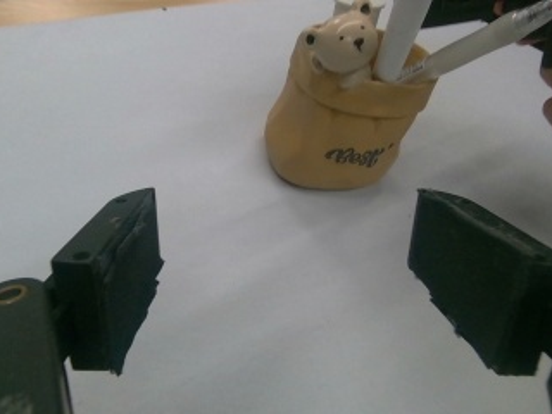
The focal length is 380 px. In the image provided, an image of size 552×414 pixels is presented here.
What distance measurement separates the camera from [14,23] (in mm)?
336

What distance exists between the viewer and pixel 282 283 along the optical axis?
0.190 meters

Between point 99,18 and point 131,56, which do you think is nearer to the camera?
point 131,56

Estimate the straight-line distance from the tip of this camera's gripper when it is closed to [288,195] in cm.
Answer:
12.0

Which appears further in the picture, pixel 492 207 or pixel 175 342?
pixel 492 207

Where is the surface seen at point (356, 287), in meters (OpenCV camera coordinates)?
(0.041, 0.042, 0.198)

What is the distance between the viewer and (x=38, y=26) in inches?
11.99

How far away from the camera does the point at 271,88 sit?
309 mm

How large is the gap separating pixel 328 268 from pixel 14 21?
37.4 cm

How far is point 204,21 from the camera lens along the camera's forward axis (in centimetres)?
36.5

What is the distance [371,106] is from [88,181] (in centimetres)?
16.0

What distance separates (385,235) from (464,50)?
0.104 m

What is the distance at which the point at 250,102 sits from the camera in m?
0.289

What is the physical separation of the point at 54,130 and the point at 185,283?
0.139 metres

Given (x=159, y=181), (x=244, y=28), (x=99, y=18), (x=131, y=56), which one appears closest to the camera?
(x=159, y=181)

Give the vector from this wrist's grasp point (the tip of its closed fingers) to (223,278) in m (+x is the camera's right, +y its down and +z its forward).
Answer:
(-0.027, 0.034, 0.072)

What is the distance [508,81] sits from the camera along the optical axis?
405mm

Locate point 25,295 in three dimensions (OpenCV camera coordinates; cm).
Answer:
(-4.2, 1.5, 6.0)

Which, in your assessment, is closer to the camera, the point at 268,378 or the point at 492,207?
the point at 268,378

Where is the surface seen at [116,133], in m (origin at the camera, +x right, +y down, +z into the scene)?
(-0.104, -0.048, 0.236)

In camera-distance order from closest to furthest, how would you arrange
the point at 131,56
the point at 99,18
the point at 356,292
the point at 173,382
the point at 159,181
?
the point at 173,382 < the point at 356,292 < the point at 159,181 < the point at 131,56 < the point at 99,18

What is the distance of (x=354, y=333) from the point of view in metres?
0.180

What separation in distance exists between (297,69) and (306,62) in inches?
0.42

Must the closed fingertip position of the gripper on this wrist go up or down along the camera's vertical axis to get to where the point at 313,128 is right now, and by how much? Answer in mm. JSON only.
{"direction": "up", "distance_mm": 45}

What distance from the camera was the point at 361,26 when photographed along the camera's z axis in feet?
0.545

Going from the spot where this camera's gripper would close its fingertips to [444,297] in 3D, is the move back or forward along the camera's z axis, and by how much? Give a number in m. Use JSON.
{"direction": "back", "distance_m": 0.019}
